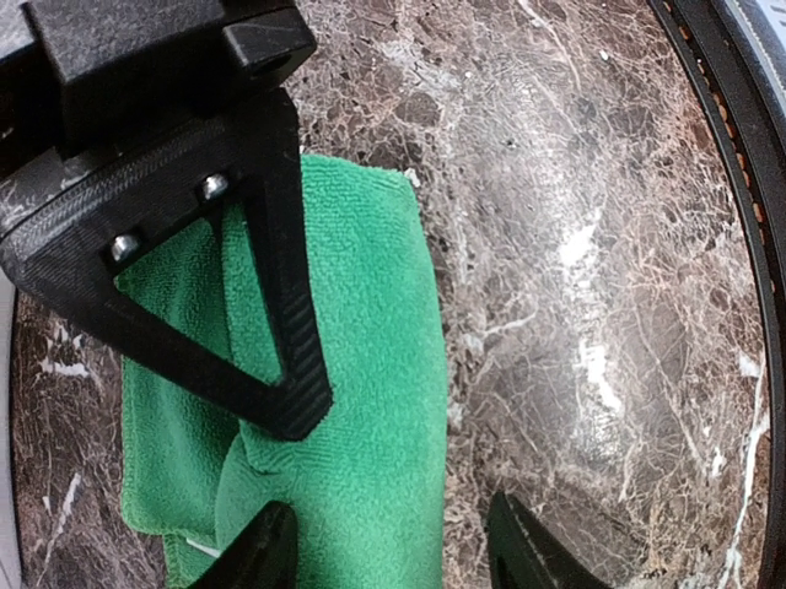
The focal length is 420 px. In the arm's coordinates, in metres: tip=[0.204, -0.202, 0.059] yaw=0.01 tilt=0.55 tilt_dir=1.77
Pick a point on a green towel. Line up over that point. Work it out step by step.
Green towel: pixel (361, 484)
Going straight down, the gripper lands at: (394, 512)
Gap right in the picture ≈ -0.008 m
Gap up in the picture ≈ 0.008 m
Picture right, in the arm's axes = (cos(yaw), sin(yaw)) = (cos(0.01), sin(0.01)) = (1.000, 0.010)
Picture up, in the arm's axes = (-sin(yaw), cos(yaw)) = (-0.010, 1.000)
Move = gap right × picture right + gap up × picture up = -0.008 × (1.000, 0.010) + 0.008 × (-0.010, 1.000) = (-0.008, 0.008) m
Target = tip + move = (0.204, -0.202) + (-0.008, 0.008) = (0.196, -0.194) m
Length of the move = √((-0.008)² + 0.008²) = 0.011 m
Lined up to begin with (within 0.02 m)? 0.011 < 0.02, so yes
